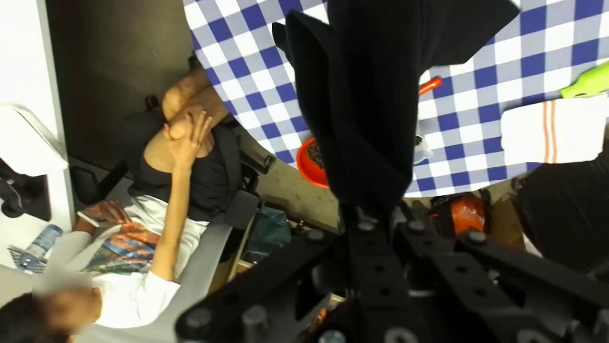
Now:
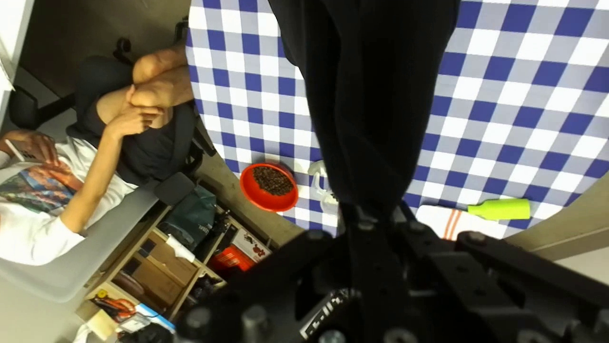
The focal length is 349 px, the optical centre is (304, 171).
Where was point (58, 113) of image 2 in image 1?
[116, 182]
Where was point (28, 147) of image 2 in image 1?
[99, 213]
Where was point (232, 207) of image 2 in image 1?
[304, 218]
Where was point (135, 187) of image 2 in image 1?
[206, 224]
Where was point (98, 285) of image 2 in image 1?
hidden
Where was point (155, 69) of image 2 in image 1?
[181, 99]
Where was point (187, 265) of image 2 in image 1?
hidden
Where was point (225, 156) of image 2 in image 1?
[274, 149]
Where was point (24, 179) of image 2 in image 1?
[108, 248]
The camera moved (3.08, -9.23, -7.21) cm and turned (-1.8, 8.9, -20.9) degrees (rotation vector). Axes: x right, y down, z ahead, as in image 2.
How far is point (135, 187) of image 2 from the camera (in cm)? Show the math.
Match in image 1: (206, 224)
Lens distortion: small
Corrected for the turn = (206, 224) rotated by (1.8, -8.9, 20.9) degrees = (134, 165)
Shift in y = 165 - 187 = -22 px
Pixels from centre = 165 - 171 = -6 px
Depth = (focal length · move down - pixels from centre · move ahead) / shift = (349 · (-9.23) - (-6) · (-7.21)) / (-22) = (-3221.27 - 43.26) / (-22) = -3264.53 / (-22) = 148.4 cm
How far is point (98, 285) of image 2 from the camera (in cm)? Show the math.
Match in image 1: hidden, so can't triangulate
Depth ≈ 160.2 cm
